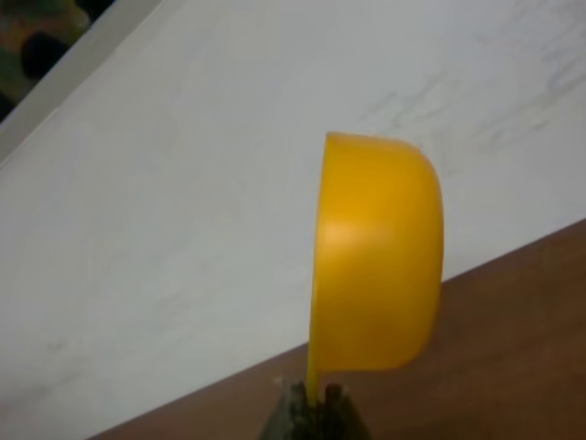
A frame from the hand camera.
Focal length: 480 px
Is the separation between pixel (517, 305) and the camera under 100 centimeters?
Yes.
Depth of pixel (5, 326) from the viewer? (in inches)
24.8 inches.
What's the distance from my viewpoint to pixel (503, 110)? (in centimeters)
38.0 centimeters.
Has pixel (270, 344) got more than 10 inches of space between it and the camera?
Yes.
